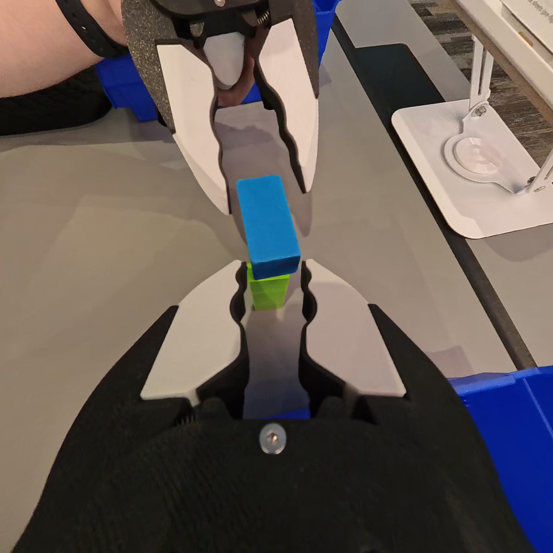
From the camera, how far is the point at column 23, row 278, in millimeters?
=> 248
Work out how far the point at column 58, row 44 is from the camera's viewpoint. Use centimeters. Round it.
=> 20
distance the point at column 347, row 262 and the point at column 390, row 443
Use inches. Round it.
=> 9
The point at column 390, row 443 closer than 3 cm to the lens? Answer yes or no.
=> no
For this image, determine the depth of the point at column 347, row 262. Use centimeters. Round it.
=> 27
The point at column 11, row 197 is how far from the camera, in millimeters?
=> 282
